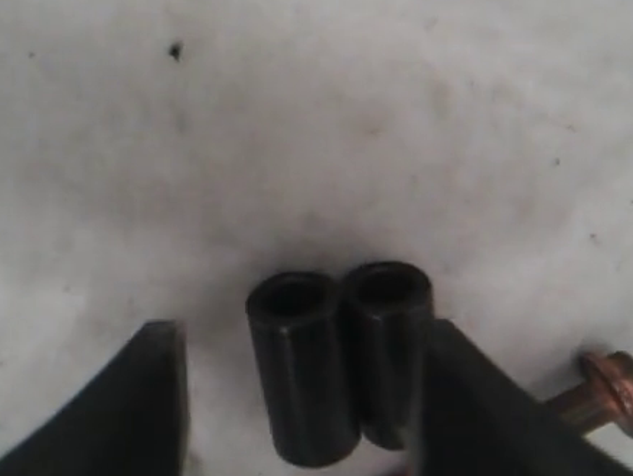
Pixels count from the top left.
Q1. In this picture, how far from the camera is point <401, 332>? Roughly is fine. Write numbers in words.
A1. Thirteen centimetres.

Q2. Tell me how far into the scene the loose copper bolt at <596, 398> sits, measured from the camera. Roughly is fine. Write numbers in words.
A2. Seventeen centimetres.

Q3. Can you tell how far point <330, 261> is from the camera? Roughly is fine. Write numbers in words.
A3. Fourteen centimetres.

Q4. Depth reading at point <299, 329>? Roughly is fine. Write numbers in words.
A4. Twelve centimetres.

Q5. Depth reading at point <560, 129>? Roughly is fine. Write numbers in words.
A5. Fourteen centimetres.

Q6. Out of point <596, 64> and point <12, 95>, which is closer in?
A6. Point <12, 95>.

